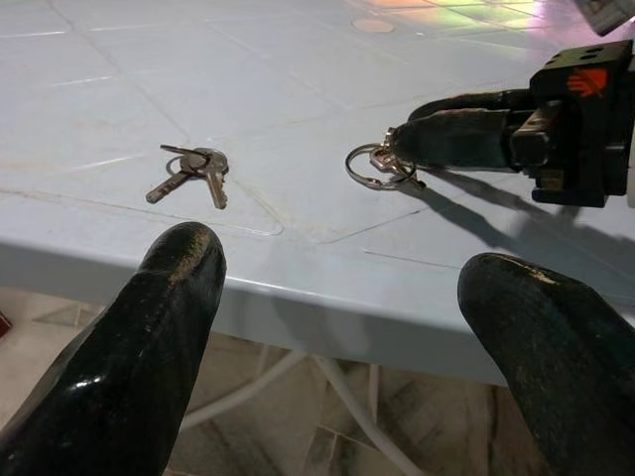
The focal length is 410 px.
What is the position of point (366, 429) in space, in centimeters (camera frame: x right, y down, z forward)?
(8.2, 33.8, 69.6)

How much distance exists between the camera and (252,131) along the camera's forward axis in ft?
0.85

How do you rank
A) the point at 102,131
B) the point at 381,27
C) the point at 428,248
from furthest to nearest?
the point at 381,27 > the point at 102,131 > the point at 428,248

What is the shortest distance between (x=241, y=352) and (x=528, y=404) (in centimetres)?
86.7

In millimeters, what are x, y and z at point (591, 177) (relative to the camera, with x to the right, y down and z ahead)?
(106, -23, 155)

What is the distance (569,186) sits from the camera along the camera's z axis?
0.16m

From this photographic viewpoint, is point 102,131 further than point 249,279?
Yes

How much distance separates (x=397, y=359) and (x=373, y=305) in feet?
0.11

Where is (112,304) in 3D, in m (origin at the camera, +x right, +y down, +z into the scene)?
(-0.035, 0.012, 0.067)

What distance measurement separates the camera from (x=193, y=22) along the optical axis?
40.0cm

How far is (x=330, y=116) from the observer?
0.919 feet

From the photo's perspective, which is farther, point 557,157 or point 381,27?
point 381,27

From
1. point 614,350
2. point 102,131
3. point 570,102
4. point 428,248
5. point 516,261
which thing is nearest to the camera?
point 614,350

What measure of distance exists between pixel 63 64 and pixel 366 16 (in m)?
0.32

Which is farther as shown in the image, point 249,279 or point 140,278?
point 249,279

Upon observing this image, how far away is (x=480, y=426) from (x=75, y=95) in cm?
89.0

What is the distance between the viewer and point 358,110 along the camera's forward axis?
29.1 centimetres

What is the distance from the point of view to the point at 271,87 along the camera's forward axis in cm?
30.7

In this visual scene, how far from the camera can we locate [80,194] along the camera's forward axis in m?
0.20

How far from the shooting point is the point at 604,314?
66 millimetres

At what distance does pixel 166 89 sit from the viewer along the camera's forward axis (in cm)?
29.1

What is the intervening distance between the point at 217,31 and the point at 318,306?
0.33 m

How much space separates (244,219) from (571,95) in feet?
0.48
